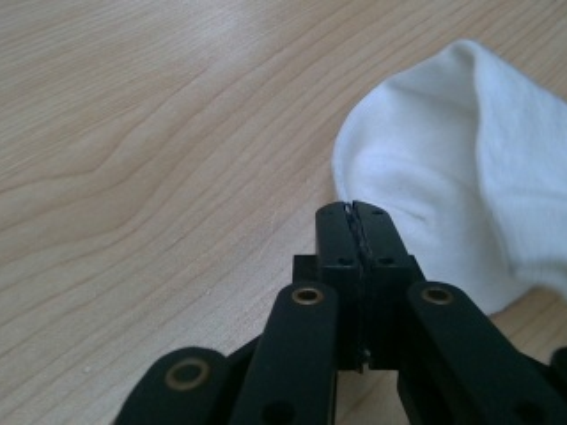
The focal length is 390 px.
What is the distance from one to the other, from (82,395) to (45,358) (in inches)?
0.59

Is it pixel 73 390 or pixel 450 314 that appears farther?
pixel 73 390

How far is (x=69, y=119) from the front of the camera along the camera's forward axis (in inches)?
5.69

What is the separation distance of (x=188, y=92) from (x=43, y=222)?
0.221ft

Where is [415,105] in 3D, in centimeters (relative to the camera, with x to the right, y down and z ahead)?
(4.4, -3.5, 12.4)

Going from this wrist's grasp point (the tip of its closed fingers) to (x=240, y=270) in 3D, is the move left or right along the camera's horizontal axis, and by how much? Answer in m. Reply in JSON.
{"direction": "left", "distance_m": 0.030}

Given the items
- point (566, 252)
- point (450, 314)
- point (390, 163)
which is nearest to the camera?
point (450, 314)

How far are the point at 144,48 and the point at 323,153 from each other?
89 mm

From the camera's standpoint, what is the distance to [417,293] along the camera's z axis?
0.07m

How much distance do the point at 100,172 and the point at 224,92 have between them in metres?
0.05

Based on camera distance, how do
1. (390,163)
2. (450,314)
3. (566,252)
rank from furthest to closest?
(390,163) > (566,252) > (450,314)

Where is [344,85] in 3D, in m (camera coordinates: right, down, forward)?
(0.024, -0.050, 0.151)

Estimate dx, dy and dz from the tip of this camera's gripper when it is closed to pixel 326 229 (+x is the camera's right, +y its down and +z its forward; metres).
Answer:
(-0.007, -0.004, -0.025)

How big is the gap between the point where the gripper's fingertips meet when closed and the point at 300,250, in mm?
14

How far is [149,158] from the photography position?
13.6 cm

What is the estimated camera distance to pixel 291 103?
0.482 ft

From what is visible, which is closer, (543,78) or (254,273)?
(254,273)

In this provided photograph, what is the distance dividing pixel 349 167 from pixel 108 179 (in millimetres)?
80

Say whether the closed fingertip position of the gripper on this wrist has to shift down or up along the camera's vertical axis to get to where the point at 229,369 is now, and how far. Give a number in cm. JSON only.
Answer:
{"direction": "down", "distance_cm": 1.7}

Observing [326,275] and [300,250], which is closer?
[326,275]

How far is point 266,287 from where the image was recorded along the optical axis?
0.374ft

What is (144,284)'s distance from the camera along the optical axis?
115 mm

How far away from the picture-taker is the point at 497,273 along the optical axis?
9.5 centimetres

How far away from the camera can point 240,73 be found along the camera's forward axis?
154mm

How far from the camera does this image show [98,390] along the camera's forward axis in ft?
0.34

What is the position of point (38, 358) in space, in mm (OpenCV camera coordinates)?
(-65, 39, 107)
